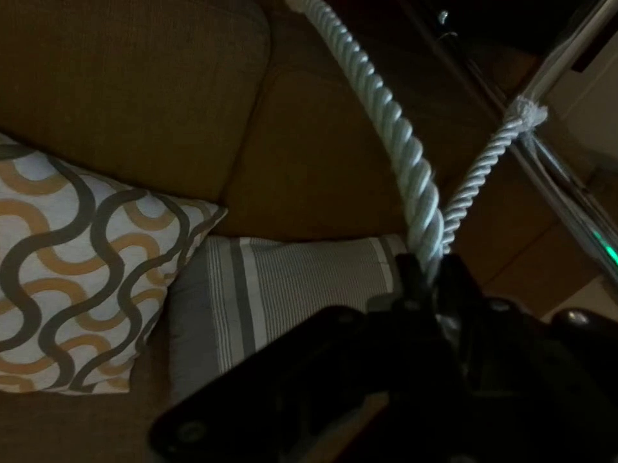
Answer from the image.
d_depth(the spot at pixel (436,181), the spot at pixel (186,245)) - 8.0 inches
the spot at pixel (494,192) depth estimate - 37.8 inches
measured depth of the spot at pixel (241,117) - 30.8 inches
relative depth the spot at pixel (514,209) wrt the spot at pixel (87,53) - 10.7 inches
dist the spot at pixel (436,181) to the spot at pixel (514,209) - 7.4 inches
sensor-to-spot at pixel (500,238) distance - 37.2 inches
